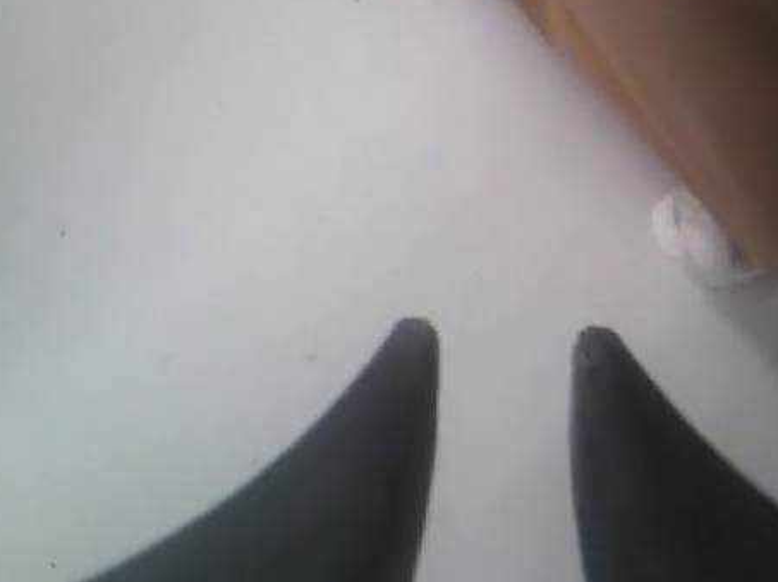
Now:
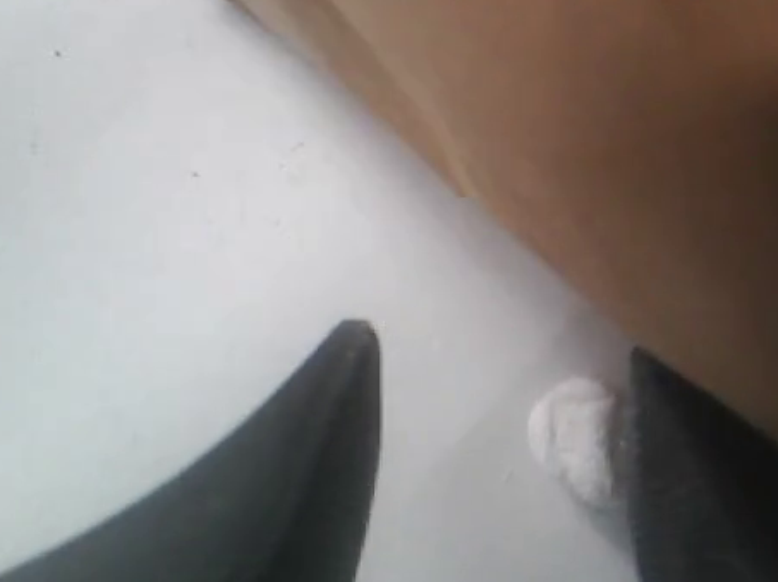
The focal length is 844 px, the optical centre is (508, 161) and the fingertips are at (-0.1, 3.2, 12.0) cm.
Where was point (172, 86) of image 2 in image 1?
out of view
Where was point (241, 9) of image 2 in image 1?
out of view
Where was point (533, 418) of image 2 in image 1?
[655, 213]
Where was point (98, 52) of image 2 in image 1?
out of view
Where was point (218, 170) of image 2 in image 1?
out of view
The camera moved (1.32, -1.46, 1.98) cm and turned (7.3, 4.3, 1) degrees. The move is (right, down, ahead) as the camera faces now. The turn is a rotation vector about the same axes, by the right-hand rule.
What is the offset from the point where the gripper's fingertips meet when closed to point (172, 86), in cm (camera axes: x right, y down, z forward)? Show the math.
In image 1: out of view, so can't triangulate
Depth: about 17.4 cm
Right of the camera = (x - centre x) * depth / focal length = (172 - 508) * 17.4 / 844 = -6.9 cm
Down from the camera = (y - centre y) * depth / focal length = (86 - 161) * 17.4 / 844 = -1.5 cm
From the fingertips = (right, down, depth) - fingertips = (-6.9, -1.5, 17.4) - (-0.1, 3.2, 12.0) = (-6.8, -4.7, 5.4) cm
Between the fingers? no
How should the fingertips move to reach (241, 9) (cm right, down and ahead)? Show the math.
In image 1: out of view, so can't triangulate
Depth: about 17.9 cm
Right of the camera = (x - centre x) * depth / focal length = (241 - 508) * 17.9 / 844 = -5.7 cm
Down from the camera = (y - centre y) * depth / focal length = (9 - 161) * 17.9 / 844 = -3.2 cm
From the fingertips = (right, down, depth) - fingertips = (-5.7, -3.2, 17.9) - (-0.1, 3.2, 12.0) = (-5.6, -6.4, 5.9) cm
Between the fingers? no
